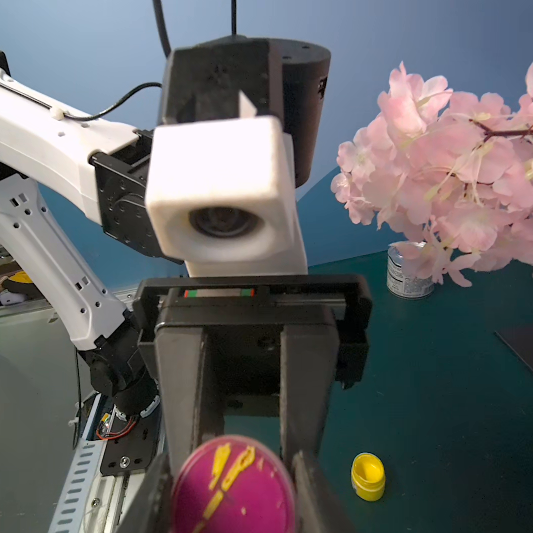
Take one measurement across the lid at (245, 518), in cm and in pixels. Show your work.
Real size ≈ 2.9 cm
Edges: (171, 518), (295, 518)
Size in the image = 295 − 171 = 124 px
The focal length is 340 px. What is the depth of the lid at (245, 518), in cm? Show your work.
Depth = focal length × real size / size in the image = 340 × 2.9 / 124 = 8.0 cm
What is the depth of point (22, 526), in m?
0.415
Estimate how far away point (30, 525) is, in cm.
41.3
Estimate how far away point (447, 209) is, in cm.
21.5
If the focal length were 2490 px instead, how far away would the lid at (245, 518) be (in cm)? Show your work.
Depth = focal length × real size / size in the image = 2490 × 2.9 / 124 = 58.2 cm
